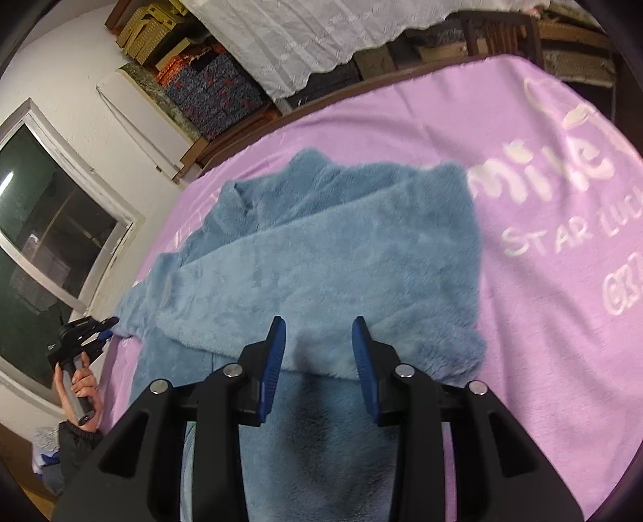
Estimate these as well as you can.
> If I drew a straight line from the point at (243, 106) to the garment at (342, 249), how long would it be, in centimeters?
~137.9cm
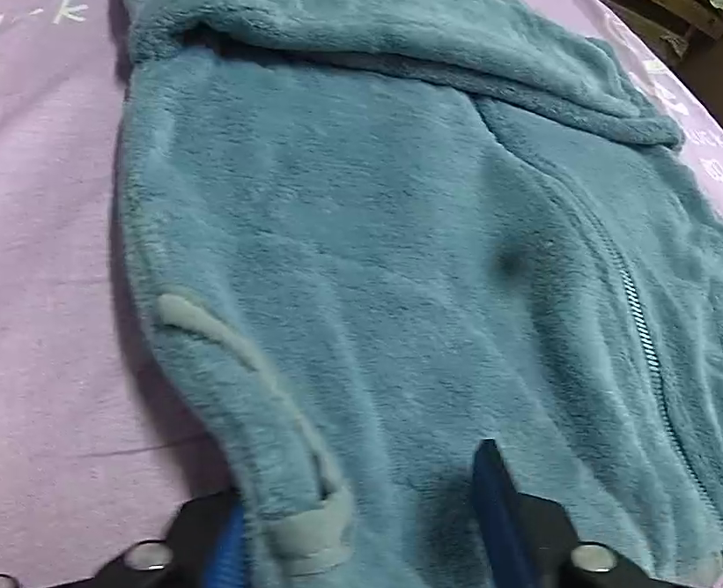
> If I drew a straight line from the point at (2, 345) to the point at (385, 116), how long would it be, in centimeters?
~16.9cm
